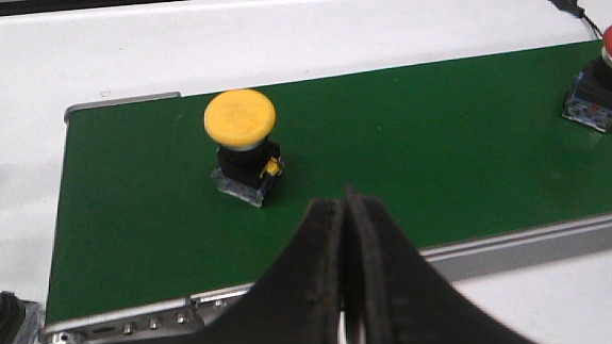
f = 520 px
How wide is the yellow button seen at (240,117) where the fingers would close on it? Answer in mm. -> ~37 mm
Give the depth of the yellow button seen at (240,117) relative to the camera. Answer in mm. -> ~277 mm
